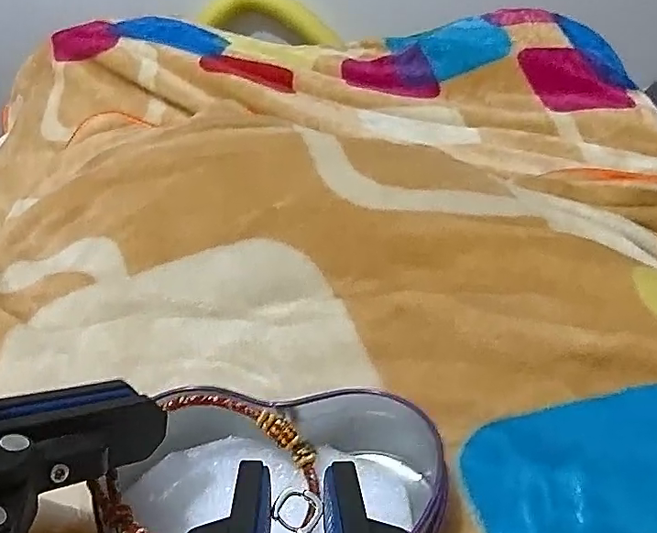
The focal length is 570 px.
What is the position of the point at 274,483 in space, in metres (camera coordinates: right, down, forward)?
(-0.015, 0.061, 0.151)

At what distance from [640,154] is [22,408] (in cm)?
50.5

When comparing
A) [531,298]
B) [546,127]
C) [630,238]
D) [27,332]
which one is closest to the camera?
[531,298]

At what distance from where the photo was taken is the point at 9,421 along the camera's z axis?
0.374ft

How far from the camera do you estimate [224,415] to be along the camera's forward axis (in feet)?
0.551

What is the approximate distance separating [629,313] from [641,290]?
0.071 ft

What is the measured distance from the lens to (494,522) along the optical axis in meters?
0.152

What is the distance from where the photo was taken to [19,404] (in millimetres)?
122

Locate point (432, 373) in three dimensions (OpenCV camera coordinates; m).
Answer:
(0.039, 0.038, 0.203)

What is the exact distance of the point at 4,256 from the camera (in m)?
0.313

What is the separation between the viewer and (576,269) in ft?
0.788

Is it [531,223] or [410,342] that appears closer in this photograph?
[410,342]

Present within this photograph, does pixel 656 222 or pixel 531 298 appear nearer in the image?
pixel 531 298

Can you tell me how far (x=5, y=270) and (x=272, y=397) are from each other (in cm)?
20.4

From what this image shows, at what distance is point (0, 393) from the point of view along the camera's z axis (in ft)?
0.731

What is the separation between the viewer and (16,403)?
12.3 centimetres

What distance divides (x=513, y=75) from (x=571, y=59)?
0.070m

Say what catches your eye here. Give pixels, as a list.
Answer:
- small silver ring (300, 513)
- bracelet (214, 409)
